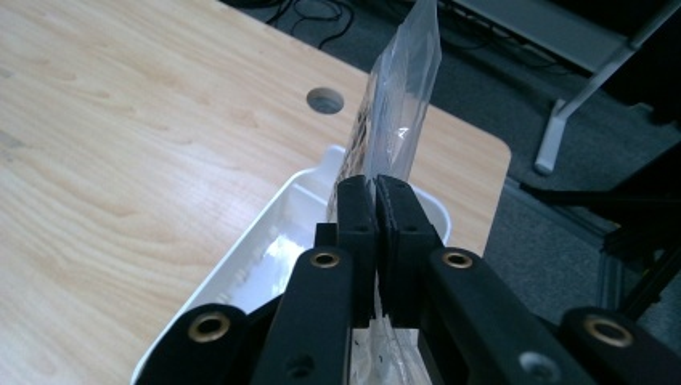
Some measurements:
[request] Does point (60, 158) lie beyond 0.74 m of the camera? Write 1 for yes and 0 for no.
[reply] 0
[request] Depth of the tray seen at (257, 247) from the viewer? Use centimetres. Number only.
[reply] 31.7
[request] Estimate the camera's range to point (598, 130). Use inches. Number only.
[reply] 59.8
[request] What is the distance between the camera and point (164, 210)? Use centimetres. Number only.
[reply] 33.9
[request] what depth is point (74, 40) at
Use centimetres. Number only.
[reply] 43.4
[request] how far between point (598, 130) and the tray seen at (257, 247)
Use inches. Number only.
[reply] 68.3
